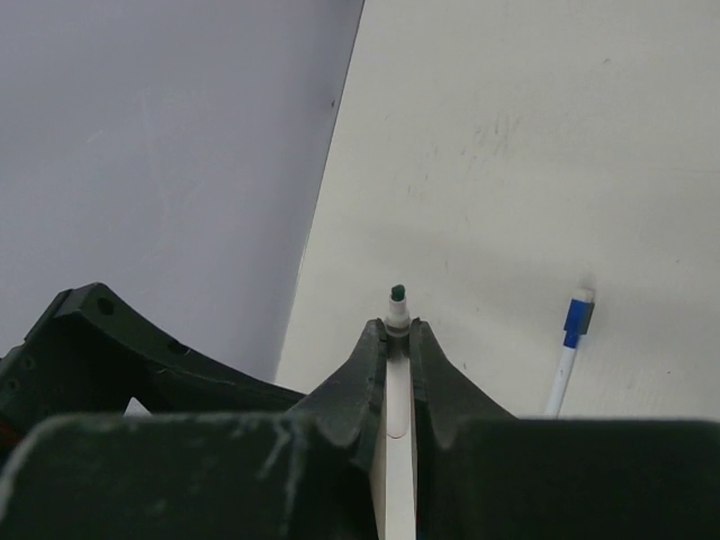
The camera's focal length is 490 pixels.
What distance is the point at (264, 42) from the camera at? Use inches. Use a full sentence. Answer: In this image, the depth of the point at (264, 42) is roughly 25.0 inches.
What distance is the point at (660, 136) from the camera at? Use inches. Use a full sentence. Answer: In this image, the depth of the point at (660, 136) is roughly 11.7 inches.
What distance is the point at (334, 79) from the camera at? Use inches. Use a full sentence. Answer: In this image, the depth of the point at (334, 79) is roughly 27.7 inches.
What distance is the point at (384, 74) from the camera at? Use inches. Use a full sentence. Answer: In this image, the depth of the point at (384, 74) is roughly 21.5 inches.
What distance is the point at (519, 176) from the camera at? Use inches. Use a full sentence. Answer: In this image, the depth of the point at (519, 176) is roughly 15.0 inches.
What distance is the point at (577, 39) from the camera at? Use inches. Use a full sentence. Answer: In this image, the depth of the point at (577, 39) is roughly 14.0 inches.
